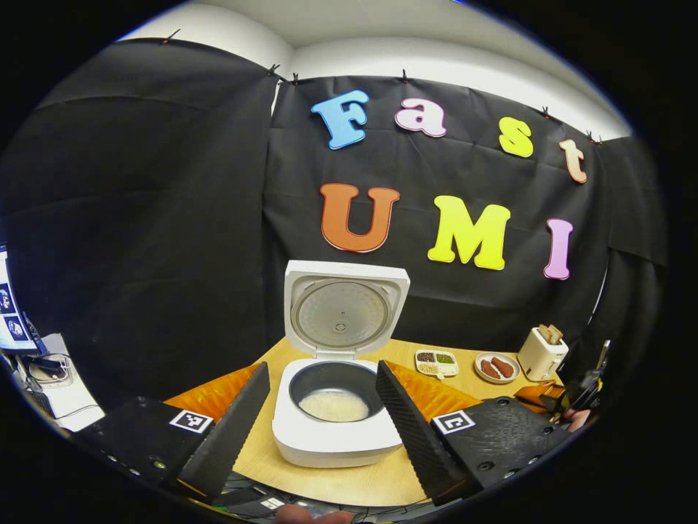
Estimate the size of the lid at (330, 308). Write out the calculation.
Physical size ~ 22.1 cm
Opposite edges: (283, 305), (399, 314)
Apparent size = sqrt((399 - 283)**2 + (314 - 305)**2) = 116 px
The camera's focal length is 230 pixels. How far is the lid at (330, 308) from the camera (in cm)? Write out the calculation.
Distance from the camera = focal length * physical size / apparent size = 230 * 22.1 / 116 = 43.8 cm
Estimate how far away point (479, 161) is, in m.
0.71
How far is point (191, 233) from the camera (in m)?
0.67
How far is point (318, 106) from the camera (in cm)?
84.3
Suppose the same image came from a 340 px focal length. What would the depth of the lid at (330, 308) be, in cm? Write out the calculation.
Distance from the camera = focal length * physical size / apparent size = 340 * 22.1 / 116 = 64.8 cm
